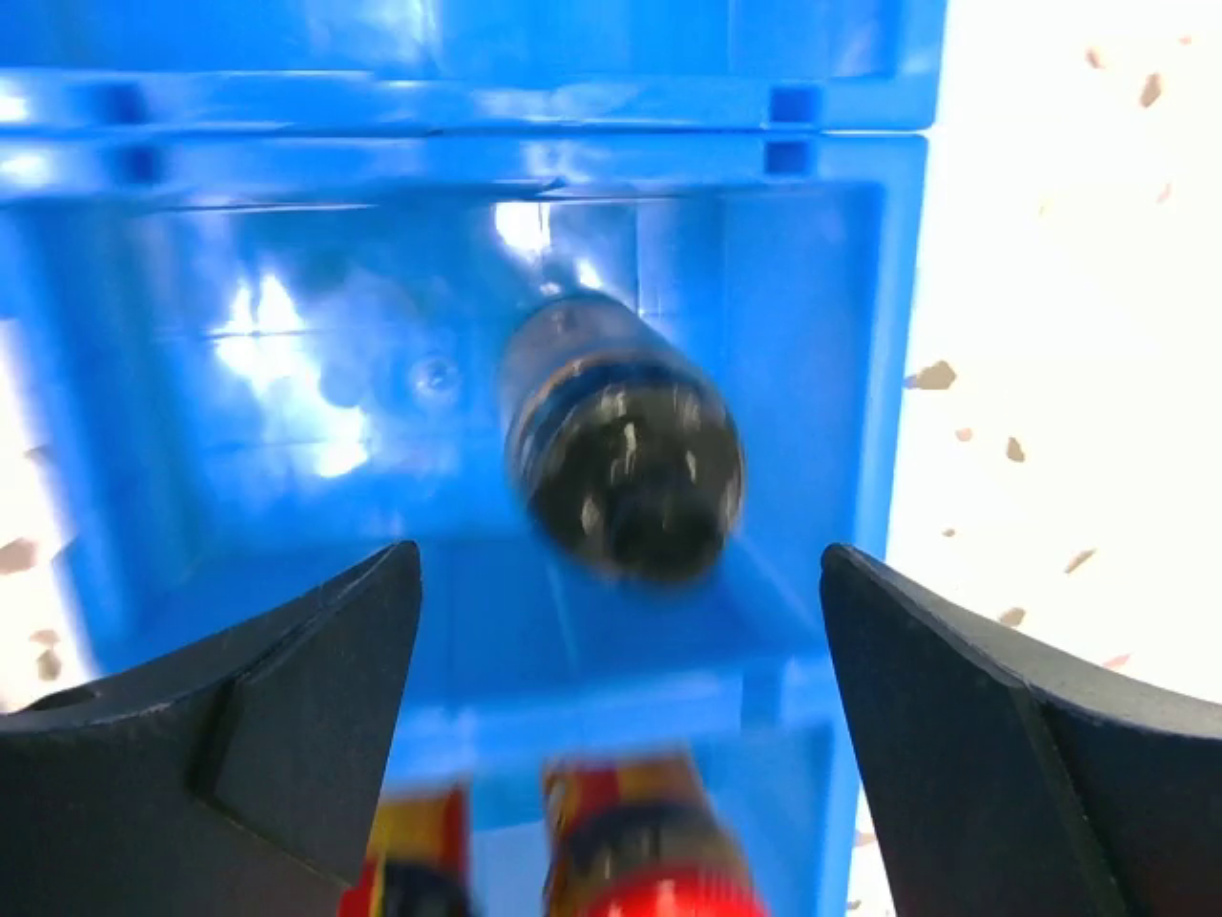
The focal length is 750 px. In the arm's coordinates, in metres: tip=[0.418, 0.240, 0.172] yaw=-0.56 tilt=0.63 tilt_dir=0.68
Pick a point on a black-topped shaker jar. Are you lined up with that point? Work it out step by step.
Black-topped shaker jar: at (623, 451)
Going straight down, the gripper lands at: (606, 538)
Error right in the picture ≈ 0.008 m
Error up in the picture ≈ 0.013 m
Picture right, in the arm's axes = (cos(yaw), sin(yaw)) = (cos(-0.56), sin(-0.56)) = (0.847, -0.531)
Picture up, in the arm's axes = (-sin(yaw), cos(yaw)) = (0.531, 0.847)
Move = error right × picture right + error up × picture up = 0.008 × (0.847, -0.531) + 0.013 × (0.531, 0.847) = (0.014, 0.007) m
Target = tip + move = (0.418, 0.240) + (0.014, 0.007) = (0.432, 0.247) m
Length of the move = √(0.014² + 0.007²) = 0.016 m
Lined up (within 0.02 m)? 0.016 < 0.02, so yes
